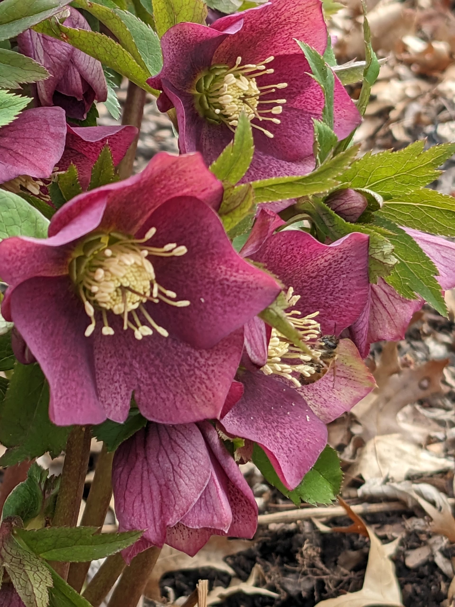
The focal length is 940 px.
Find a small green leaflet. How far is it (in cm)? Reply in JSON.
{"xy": [75, 542], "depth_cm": 25.3}
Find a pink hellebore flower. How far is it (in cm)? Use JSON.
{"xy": [285, 365], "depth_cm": 26.1}
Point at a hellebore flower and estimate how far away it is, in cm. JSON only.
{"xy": [180, 488], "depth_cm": 23.8}
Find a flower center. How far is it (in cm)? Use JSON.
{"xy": [122, 281], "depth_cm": 22.6}
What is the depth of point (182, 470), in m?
0.241
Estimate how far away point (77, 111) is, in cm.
28.0
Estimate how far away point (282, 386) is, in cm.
25.9
